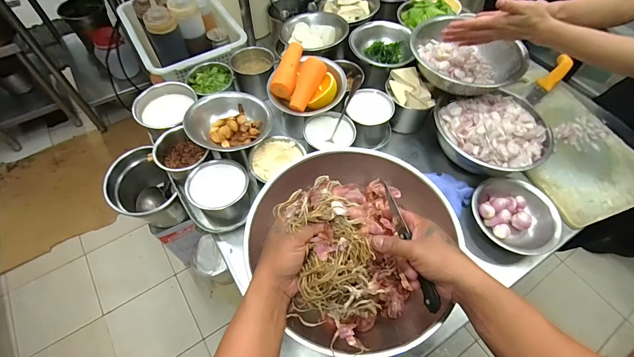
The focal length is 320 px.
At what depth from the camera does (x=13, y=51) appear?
1.431 metres

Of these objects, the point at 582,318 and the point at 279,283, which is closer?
the point at 279,283

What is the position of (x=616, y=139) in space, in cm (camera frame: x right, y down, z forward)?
(66.4, -8.7, 70.4)

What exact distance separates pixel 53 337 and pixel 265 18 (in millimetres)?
1473

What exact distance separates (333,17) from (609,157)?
2.198 ft

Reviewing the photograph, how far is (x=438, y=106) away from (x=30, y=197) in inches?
74.32

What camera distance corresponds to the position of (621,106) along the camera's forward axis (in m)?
0.744

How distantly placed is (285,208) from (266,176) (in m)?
0.155

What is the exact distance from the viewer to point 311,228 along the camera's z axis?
0.392 meters

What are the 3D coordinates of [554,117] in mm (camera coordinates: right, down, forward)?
(544, -140, 728)

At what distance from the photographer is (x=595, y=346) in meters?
1.361

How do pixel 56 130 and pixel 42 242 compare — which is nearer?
pixel 42 242

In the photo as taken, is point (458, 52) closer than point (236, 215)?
No

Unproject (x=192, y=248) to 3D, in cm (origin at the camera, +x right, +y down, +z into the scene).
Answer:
(-47.7, 27.0, 120.9)

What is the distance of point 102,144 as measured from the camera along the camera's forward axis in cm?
184.5

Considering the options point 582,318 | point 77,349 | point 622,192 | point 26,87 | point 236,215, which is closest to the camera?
point 236,215

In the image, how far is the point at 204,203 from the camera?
52.4 cm

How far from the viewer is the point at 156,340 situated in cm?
128.3

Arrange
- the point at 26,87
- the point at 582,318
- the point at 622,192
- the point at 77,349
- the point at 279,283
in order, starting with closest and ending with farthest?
the point at 279,283 < the point at 622,192 < the point at 77,349 < the point at 582,318 < the point at 26,87

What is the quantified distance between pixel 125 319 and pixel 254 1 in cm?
132.0

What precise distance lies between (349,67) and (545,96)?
1.588ft

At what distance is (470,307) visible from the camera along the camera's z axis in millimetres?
351

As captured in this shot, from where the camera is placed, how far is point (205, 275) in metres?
1.219
